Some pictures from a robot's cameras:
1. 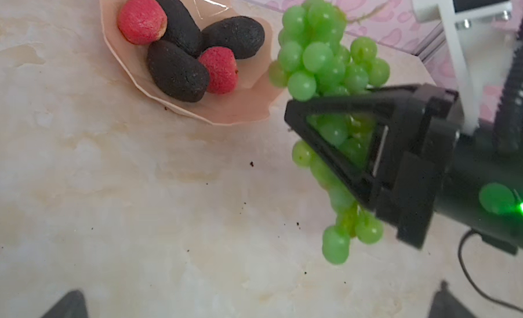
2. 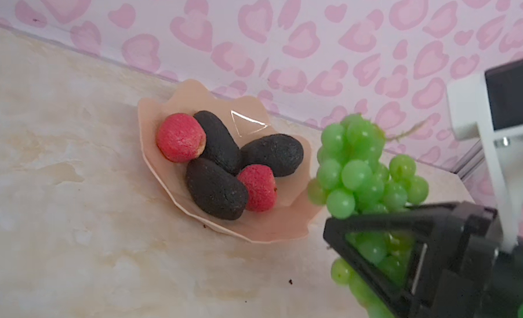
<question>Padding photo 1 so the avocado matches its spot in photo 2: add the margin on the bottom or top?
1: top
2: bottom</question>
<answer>1</answer>
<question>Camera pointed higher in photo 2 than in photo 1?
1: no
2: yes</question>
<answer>2</answer>
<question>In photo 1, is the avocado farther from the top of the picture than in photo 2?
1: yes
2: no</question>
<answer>2</answer>
